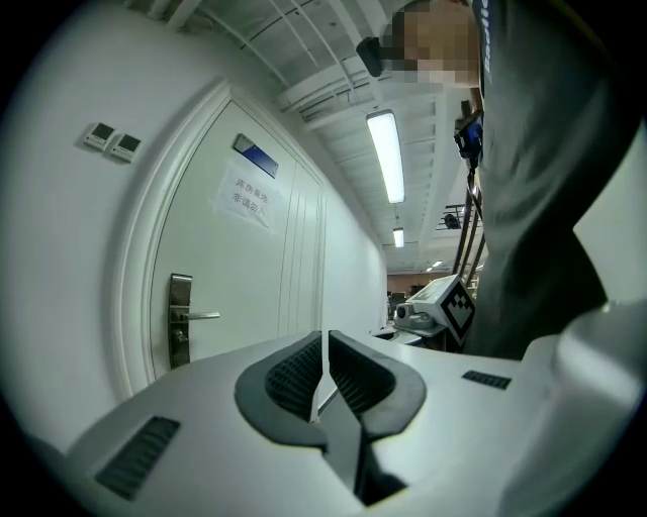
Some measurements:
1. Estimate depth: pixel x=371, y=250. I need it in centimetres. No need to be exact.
292 cm, roughly.
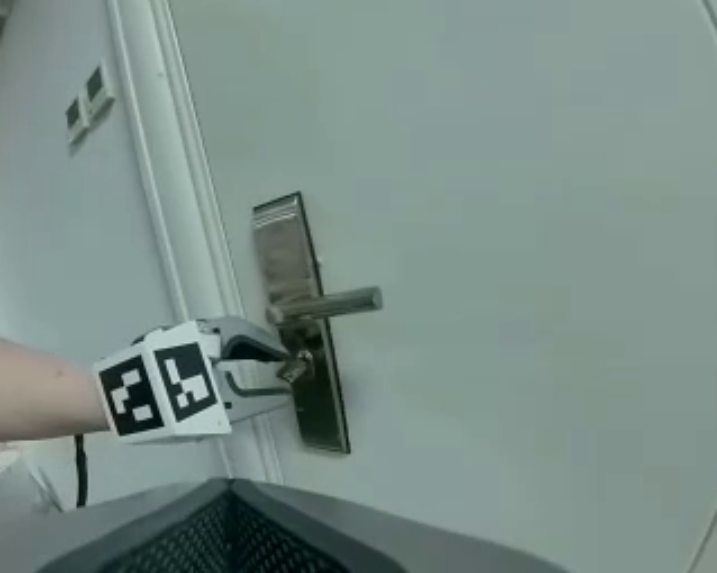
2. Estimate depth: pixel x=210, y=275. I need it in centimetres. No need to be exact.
45 cm, roughly.
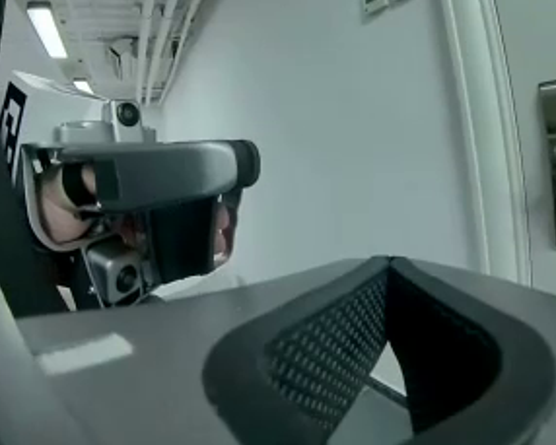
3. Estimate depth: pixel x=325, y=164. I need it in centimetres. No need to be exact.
107 cm, roughly.
